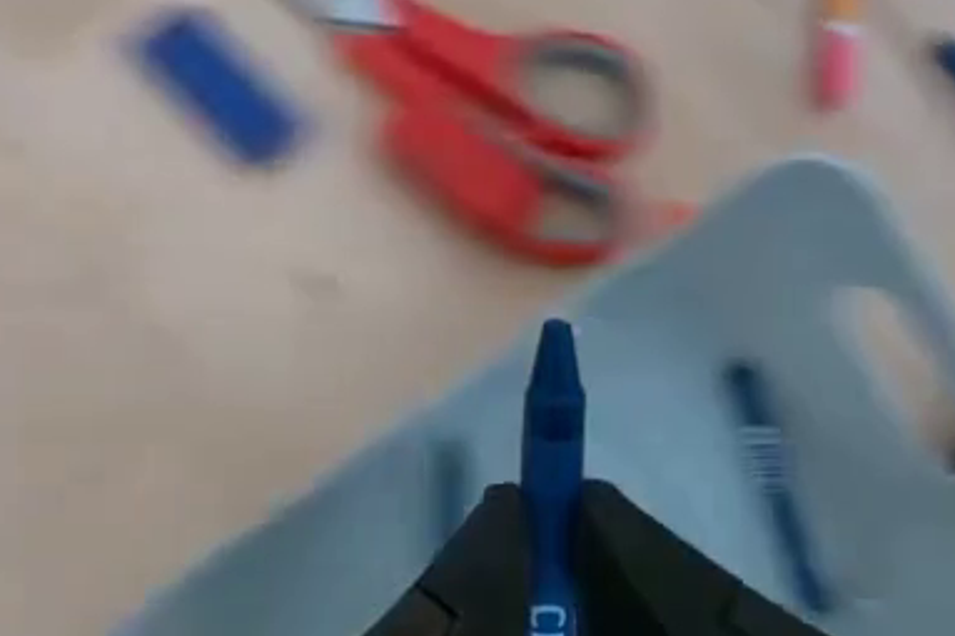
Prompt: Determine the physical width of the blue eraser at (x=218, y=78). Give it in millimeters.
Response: Around 24 mm across.

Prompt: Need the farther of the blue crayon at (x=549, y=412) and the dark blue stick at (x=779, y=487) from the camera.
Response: The more distant is the dark blue stick.

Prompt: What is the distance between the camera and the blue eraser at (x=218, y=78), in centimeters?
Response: Depth: 22.7 cm.

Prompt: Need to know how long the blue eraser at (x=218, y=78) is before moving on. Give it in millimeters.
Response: 53 mm end to end.

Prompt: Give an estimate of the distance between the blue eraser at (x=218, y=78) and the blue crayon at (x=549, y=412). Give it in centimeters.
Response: About 17.6 cm apart.

